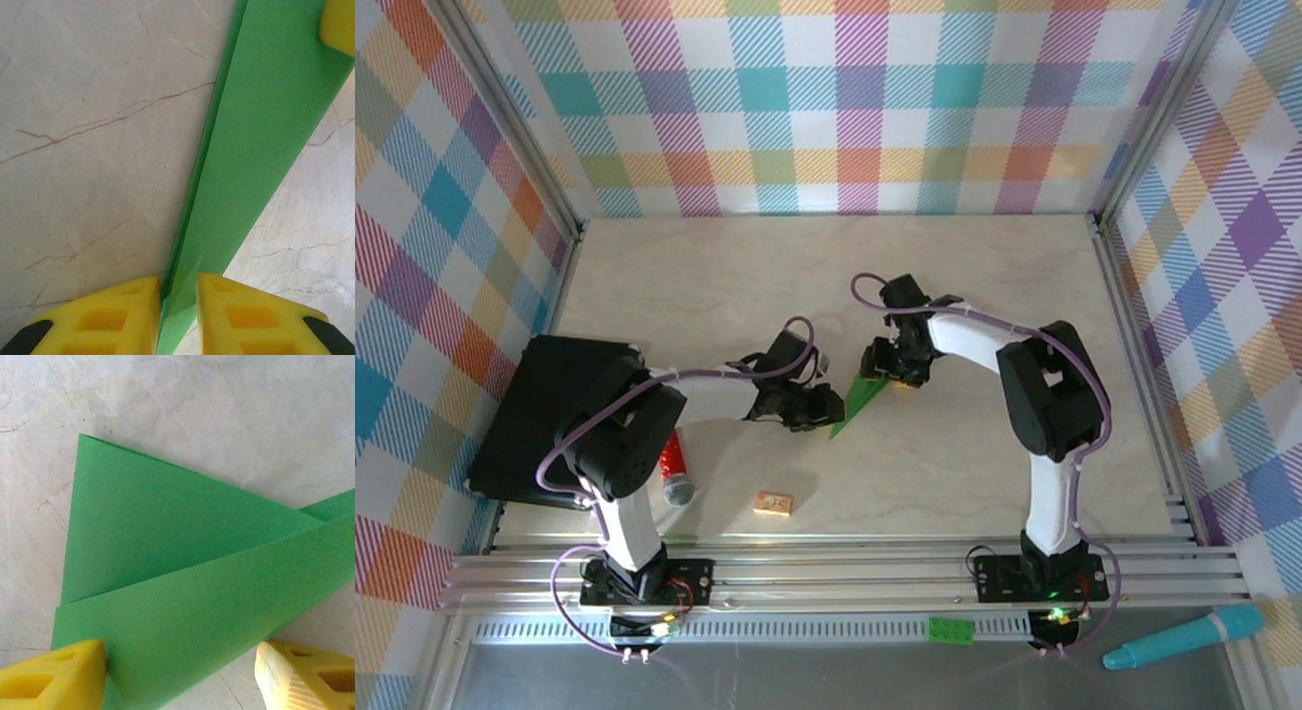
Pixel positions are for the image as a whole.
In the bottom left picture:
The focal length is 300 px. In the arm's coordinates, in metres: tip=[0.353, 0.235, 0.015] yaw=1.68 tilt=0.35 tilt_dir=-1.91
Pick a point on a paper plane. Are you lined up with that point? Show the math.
Paper plane: at (190, 586)
Spot straight below the gripper: (184, 654)
Gap right in the picture ≈ 0.003 m
Gap up in the picture ≈ 0.025 m
Picture right, in the arm's axes = (cos(yaw), sin(yaw)) = (cos(1.68), sin(1.68)) = (-0.109, 0.994)
Picture up, in the arm's axes = (-sin(yaw), cos(yaw)) = (-0.994, -0.109)
Move = gap right · picture right + gap up · picture up = 0.003 · (-0.109, 0.994) + 0.025 · (-0.994, -0.109) = (-0.025, 0.000) m
New position = tip + move = (0.353, 0.235) + (-0.025, 0.000) = (0.328, 0.235) m
Distance to move = √((-0.025)² + 0.000²) = 0.025 m
Lined up (within 0.02 m)? 0.025 ≥ 0.02, so no
